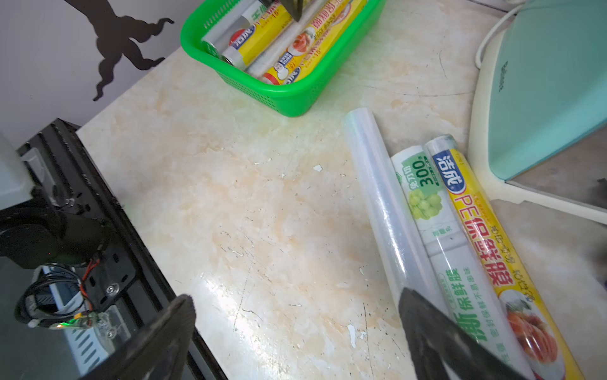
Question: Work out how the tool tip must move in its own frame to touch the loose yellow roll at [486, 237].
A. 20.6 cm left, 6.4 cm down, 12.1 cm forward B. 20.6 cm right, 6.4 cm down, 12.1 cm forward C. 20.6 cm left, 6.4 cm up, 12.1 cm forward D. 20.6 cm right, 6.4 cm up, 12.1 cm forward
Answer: B. 20.6 cm right, 6.4 cm down, 12.1 cm forward

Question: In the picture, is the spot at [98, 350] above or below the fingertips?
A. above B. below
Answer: B. below

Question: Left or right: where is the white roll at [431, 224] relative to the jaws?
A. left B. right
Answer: B. right

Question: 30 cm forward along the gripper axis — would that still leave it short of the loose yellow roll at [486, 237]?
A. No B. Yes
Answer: A. No

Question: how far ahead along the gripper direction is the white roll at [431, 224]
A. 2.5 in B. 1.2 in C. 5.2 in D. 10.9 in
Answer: C. 5.2 in

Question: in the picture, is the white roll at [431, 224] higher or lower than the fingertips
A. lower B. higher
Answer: B. higher

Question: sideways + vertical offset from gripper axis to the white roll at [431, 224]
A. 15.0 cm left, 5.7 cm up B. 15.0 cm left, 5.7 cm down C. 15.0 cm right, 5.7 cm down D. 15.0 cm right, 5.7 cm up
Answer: C. 15.0 cm right, 5.7 cm down

